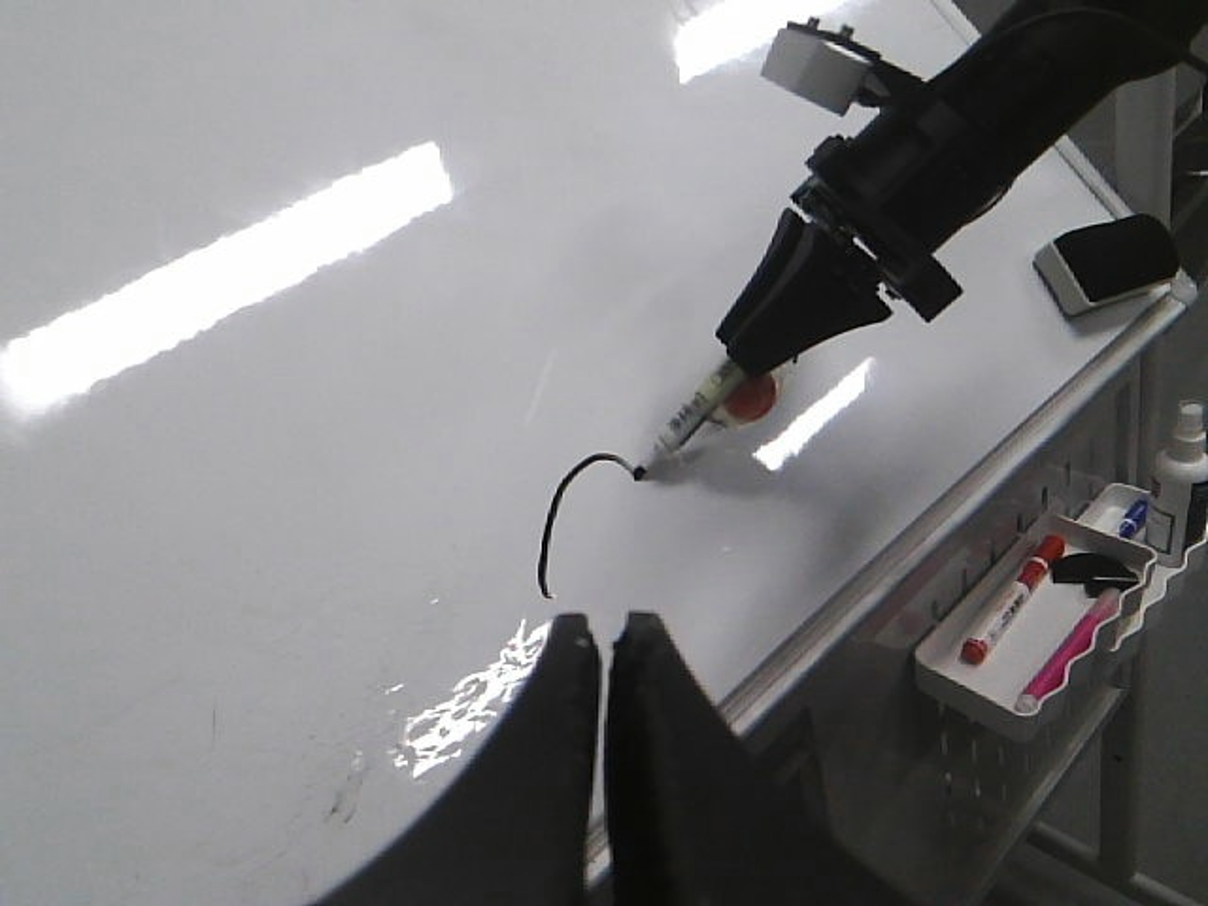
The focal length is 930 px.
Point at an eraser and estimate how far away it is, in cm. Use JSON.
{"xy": [1114, 261], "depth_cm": 65.6}
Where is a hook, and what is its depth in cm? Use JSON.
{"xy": [559, 495], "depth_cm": 45.2}
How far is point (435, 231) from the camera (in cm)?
47.7
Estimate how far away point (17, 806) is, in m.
0.330
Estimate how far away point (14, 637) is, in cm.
34.6
